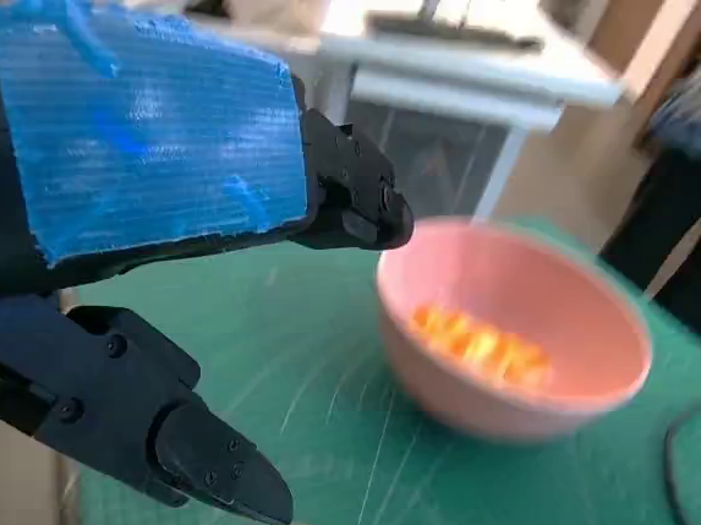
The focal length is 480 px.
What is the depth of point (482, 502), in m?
0.324
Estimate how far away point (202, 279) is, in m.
0.461
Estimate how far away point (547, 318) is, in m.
0.406
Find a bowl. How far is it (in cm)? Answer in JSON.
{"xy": [514, 280], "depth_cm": 41.9}
